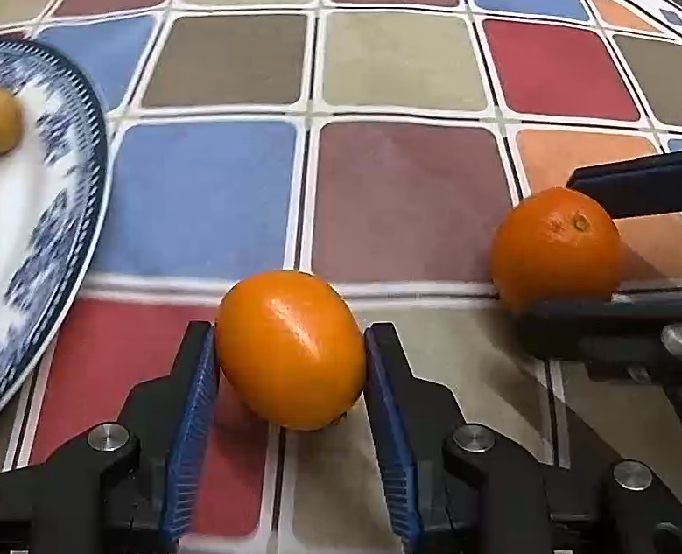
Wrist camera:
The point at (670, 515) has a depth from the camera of 2.4 inches.
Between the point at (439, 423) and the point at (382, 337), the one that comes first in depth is the point at (439, 423).
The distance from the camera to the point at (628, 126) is 7.9 inches.
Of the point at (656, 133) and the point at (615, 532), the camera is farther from the point at (656, 133).
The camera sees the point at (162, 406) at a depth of 3.5 inches.
